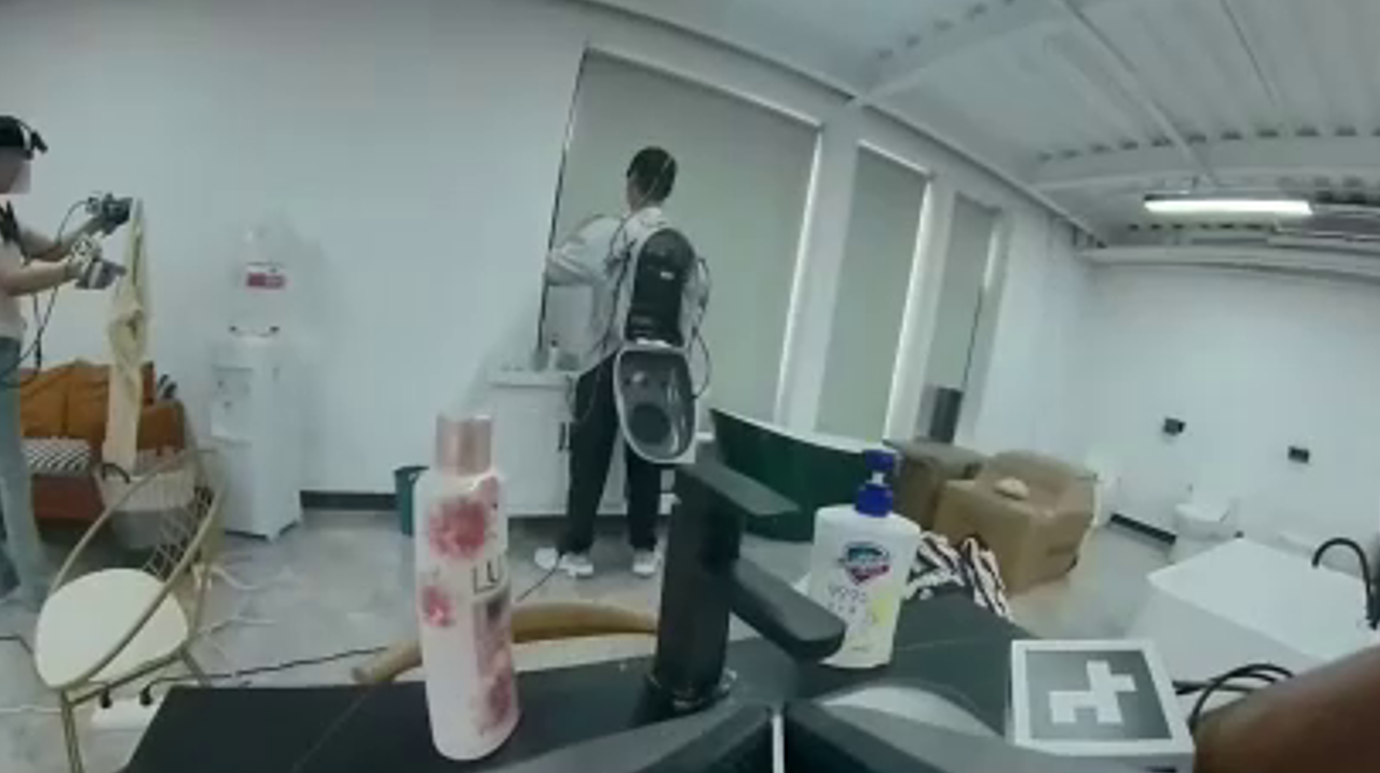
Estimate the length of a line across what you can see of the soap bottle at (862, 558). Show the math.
Physical size ≈ 7.9 cm
Edges: (817, 551), (908, 566)
Apparent size = √((908 - 817)² + (566 - 551)²) = 92 px
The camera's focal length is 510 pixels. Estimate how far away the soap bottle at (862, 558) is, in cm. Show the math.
Distance from the camera = focal length · physical size / apparent size = 510 · 7.9 / 92 = 43.8 cm
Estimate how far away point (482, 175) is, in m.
2.167
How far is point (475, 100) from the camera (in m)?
2.047
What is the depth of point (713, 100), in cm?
268.2
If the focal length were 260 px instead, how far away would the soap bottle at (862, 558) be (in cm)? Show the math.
Distance from the camera = focal length · physical size / apparent size = 260 · 7.9 / 92 = 22.3 cm
